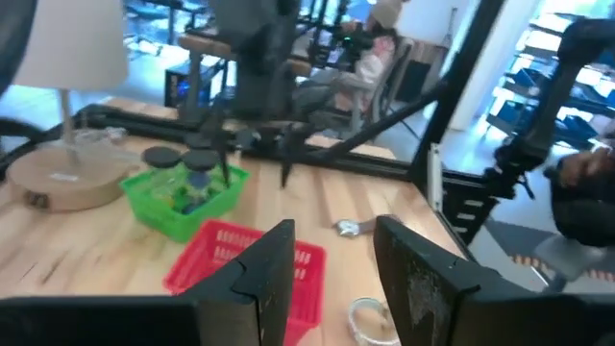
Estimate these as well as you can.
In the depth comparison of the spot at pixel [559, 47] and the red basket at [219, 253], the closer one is the red basket at [219, 253].
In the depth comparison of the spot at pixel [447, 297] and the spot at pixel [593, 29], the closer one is the spot at pixel [447, 297].
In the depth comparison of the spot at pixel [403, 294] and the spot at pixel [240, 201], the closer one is the spot at pixel [403, 294].
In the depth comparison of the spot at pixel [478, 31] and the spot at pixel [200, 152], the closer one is the spot at pixel [200, 152].
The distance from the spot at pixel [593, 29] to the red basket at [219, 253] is 79.6 cm.
